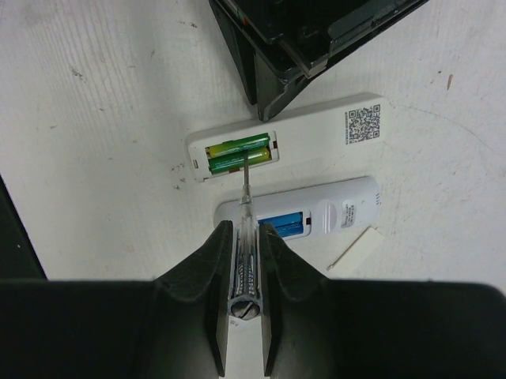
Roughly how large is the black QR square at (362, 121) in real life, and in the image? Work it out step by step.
Actual span ≈ 2.5 cm
Endpoints: (362, 108), (363, 141)
Span in pixels = √((363 − 362)² + (141 − 108)²) = 33 px
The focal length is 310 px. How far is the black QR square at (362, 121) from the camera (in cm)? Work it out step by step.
Depth = focal length × actual span ÷ span in pixels = 310 × 2.5 ÷ 33 = 23.5 cm
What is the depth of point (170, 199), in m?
0.24
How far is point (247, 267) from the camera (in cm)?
11.1
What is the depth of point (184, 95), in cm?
21.4
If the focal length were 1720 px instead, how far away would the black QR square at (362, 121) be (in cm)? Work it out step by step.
Depth = focal length × actual span ÷ span in pixels = 1720 × 2.5 ÷ 33 = 130.3 cm
